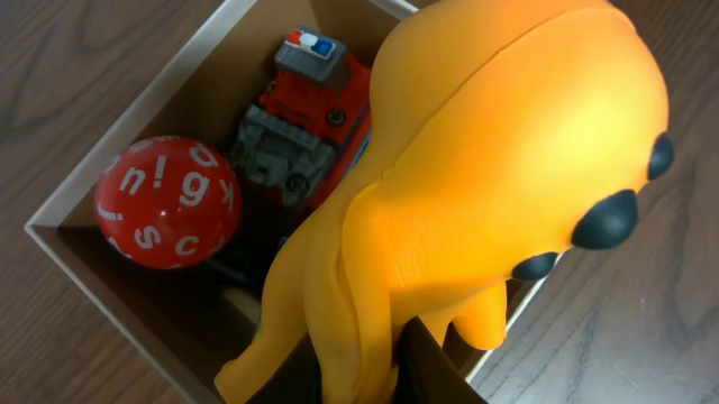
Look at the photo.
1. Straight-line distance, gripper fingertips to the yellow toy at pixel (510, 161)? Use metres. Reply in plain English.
The separation between the fingertips and the yellow toy at pixel (510, 161) measures 0.056m.
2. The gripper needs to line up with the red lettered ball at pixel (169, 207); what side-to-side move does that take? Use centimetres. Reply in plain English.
With respect to the gripper tips, the lateral displacement of the red lettered ball at pixel (169, 207) is 8.0cm to the left.
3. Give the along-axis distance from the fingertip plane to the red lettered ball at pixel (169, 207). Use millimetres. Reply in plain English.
The gripper's remaining advance to be level with the red lettered ball at pixel (169, 207) is 65mm.
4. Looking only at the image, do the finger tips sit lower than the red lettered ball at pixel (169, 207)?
Yes.
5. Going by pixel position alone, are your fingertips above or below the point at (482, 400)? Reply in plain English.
The fingertips appear above the point at (482, 400) in the picture.
